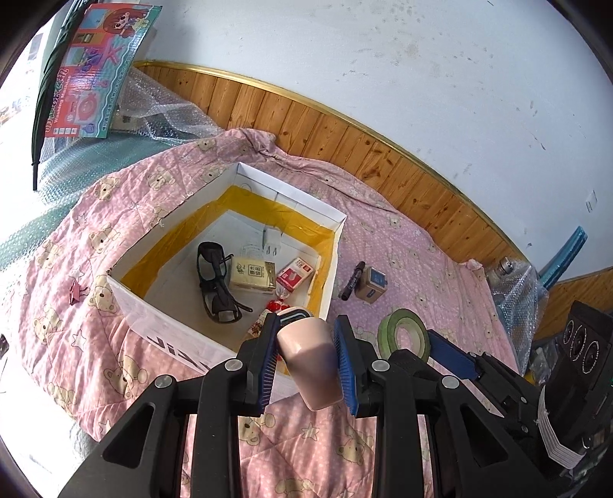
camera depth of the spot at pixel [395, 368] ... 77 millimetres.
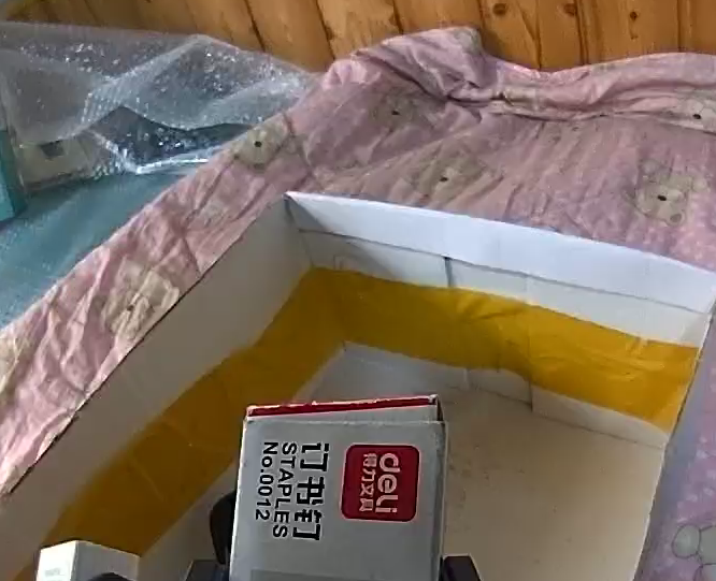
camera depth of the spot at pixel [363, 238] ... 333 millimetres.
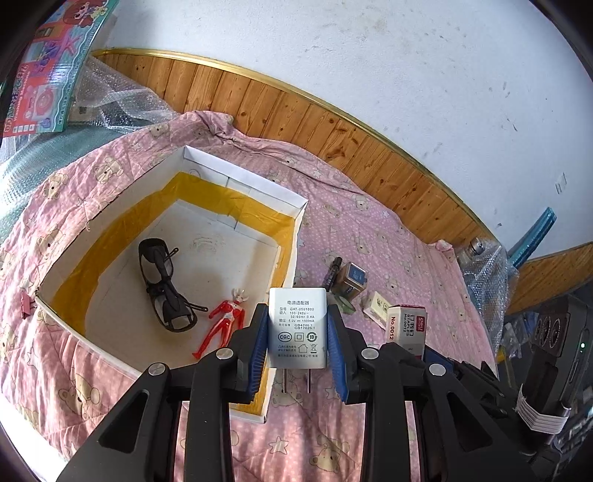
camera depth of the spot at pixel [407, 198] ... 692 millimetres.
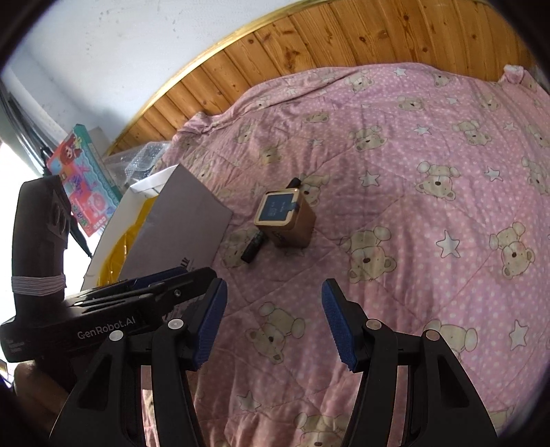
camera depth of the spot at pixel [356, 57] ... 318 millimetres.
